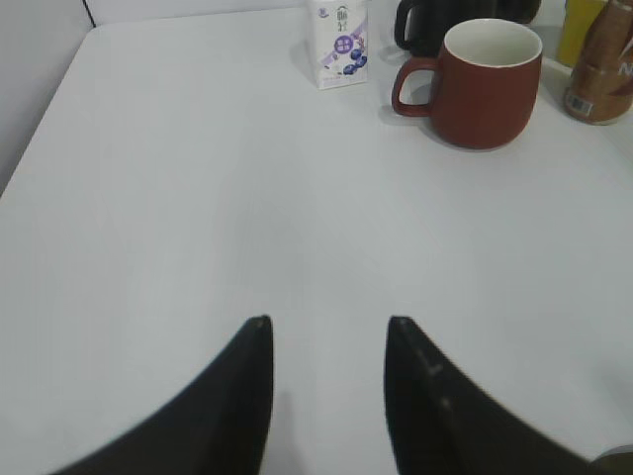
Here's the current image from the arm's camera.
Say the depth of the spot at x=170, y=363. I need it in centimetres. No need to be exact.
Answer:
approximately 31 cm
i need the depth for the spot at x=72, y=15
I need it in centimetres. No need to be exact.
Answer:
approximately 60 cm
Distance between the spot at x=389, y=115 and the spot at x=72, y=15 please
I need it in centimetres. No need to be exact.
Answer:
approximately 42 cm
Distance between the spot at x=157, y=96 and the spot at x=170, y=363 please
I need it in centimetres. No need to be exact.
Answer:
approximately 32 cm
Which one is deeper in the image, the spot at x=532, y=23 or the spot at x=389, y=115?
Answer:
the spot at x=532, y=23
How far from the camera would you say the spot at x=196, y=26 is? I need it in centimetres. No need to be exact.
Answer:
approximately 63 cm
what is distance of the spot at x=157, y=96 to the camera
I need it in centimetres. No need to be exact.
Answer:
approximately 52 cm
